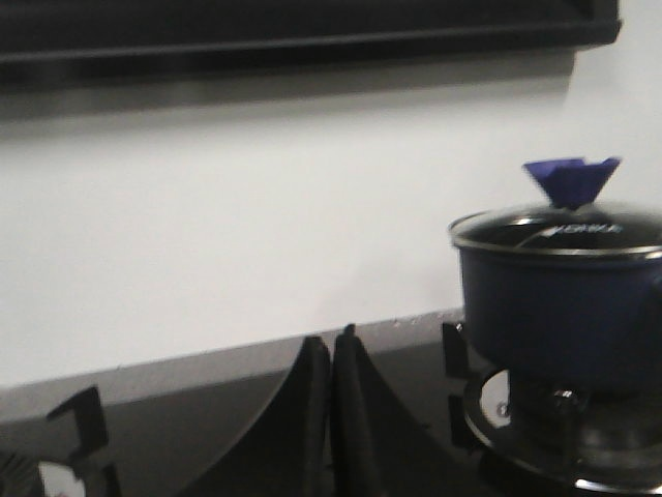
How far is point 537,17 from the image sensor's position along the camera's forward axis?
56.3cm

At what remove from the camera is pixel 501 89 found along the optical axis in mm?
617

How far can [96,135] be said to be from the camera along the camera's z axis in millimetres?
516

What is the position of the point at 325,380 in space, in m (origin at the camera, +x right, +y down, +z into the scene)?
(-0.001, 0.027, 0.091)

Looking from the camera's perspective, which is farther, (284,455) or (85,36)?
(85,36)

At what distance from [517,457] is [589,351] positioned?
0.304 feet

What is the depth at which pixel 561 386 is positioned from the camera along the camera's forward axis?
0.303 meters

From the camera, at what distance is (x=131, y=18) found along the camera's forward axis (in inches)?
18.56

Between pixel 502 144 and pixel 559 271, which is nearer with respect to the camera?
pixel 559 271

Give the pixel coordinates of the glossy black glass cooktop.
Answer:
(249, 436)

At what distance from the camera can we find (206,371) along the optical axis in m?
0.533

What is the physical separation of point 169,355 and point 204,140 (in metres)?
0.241

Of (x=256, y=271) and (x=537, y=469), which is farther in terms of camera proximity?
(x=256, y=271)

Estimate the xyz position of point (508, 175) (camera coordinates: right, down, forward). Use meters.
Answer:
(0.219, -0.065, 0.634)

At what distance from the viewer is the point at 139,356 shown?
0.562 meters

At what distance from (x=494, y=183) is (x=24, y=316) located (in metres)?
0.546

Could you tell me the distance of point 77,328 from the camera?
54.2 centimetres

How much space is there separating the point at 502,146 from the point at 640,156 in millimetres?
203
